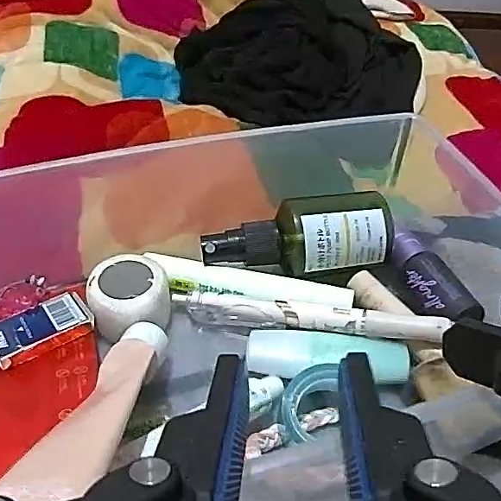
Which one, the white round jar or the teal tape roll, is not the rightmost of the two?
the white round jar

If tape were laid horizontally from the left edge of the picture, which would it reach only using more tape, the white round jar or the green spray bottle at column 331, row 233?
the green spray bottle

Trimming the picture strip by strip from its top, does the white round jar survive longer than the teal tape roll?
no

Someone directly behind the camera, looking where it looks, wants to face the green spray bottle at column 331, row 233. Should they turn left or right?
right

